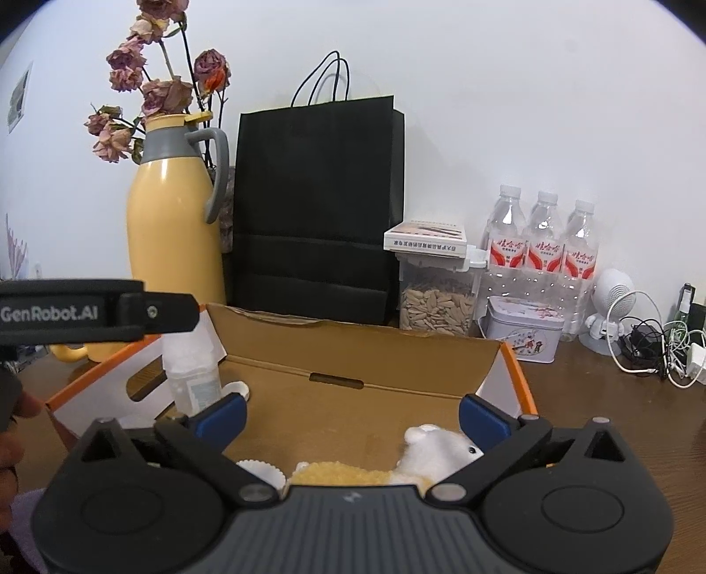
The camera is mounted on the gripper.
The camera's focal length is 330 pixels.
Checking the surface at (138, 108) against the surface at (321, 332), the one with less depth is the surface at (321, 332).
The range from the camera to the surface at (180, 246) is 14.4 in.
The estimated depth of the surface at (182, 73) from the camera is 20.0 in.
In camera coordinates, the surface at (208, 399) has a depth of 9.2 in.
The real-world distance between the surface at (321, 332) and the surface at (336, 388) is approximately 2.3 in.
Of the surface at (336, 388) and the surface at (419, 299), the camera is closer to the surface at (336, 388).
